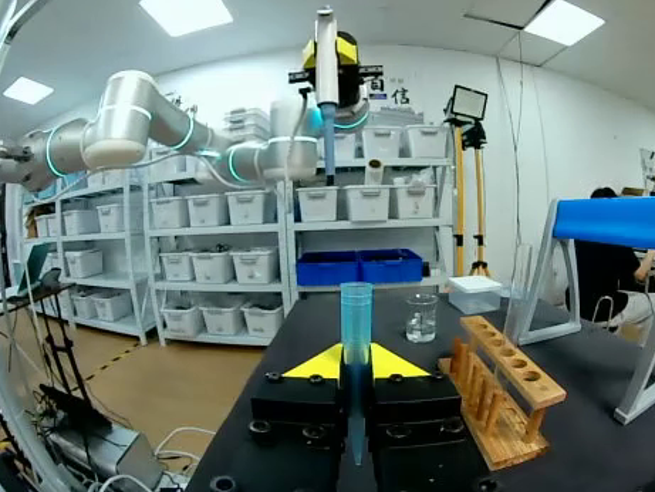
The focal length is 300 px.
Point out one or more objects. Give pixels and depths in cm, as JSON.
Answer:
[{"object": "small blue tube", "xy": [355, 322], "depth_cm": 11.9}]

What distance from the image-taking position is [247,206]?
204.9cm

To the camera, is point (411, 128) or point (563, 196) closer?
point (411, 128)

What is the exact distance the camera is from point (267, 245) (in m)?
2.534

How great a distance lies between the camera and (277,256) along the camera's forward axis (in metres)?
2.175

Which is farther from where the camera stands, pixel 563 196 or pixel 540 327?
pixel 563 196

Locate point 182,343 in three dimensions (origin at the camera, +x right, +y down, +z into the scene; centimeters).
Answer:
(-126.5, 83.4, 228.1)

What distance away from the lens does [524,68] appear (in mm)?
2237

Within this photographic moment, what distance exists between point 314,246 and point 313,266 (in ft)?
1.986

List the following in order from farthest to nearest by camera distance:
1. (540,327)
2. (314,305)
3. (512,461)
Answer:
(314,305) → (540,327) → (512,461)

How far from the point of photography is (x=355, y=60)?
1.013 feet

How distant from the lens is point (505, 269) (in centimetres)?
242.9

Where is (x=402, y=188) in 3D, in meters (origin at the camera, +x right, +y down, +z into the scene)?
(0.494, -0.381, 1.913)

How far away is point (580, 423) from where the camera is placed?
0.208m

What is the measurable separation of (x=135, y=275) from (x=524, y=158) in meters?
3.834

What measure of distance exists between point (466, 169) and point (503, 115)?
2.436ft

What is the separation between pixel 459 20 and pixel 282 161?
2.390 m

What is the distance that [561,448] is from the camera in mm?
186
